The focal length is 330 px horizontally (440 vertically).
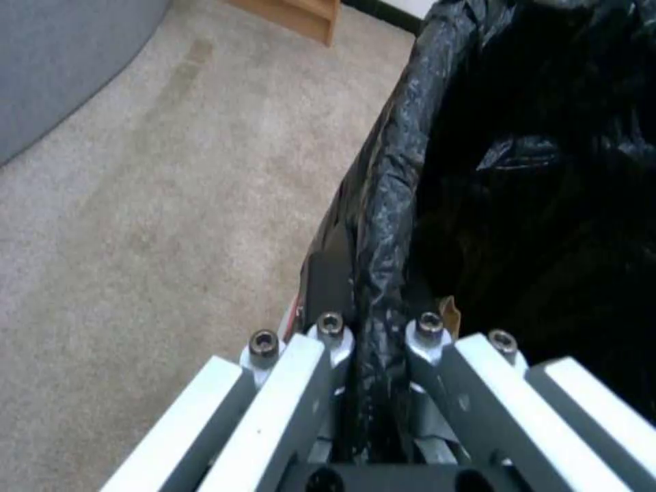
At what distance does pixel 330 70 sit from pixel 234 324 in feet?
2.10

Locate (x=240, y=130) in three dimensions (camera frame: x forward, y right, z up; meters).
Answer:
(0.646, -0.171, 0.168)

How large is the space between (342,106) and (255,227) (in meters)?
0.39

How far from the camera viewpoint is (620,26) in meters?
0.14

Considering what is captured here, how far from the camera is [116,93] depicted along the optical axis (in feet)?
1.95

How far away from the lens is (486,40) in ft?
0.46

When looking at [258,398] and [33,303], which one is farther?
[33,303]

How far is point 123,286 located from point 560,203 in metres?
0.46

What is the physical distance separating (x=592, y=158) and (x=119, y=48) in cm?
71.5

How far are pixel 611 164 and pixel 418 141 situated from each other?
13.6cm

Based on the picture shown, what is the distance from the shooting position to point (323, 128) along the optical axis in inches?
28.91

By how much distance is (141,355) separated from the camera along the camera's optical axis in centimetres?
38.0

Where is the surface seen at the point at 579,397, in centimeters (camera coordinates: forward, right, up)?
(7.0, 5.3, -2.4)

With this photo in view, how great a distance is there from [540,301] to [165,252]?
0.44 metres

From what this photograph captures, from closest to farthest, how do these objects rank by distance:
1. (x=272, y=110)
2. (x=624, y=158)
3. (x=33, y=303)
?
(x=624, y=158), (x=33, y=303), (x=272, y=110)

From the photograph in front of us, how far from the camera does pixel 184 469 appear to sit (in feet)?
0.20

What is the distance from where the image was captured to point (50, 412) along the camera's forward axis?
0.33 metres

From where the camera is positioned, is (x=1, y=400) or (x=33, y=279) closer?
(x=1, y=400)

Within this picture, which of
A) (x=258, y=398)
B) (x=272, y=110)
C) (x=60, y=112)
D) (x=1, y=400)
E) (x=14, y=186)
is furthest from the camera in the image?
(x=272, y=110)

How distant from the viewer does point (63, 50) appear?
0.49m

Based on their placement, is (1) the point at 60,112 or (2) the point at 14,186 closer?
(2) the point at 14,186

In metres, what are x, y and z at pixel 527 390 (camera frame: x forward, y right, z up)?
(0.069, 0.041, -0.022)

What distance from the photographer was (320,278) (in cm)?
10.8
